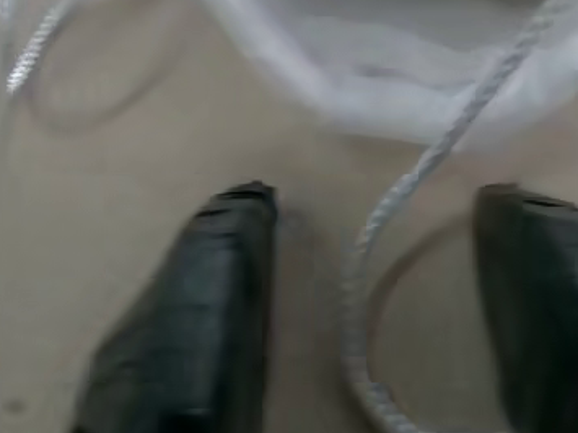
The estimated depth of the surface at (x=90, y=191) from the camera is 11.8 cm.
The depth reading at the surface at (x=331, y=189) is 10.6 cm.
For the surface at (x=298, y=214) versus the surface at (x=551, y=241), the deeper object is the surface at (x=298, y=214).
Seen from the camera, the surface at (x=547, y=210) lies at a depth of 7.9 cm.
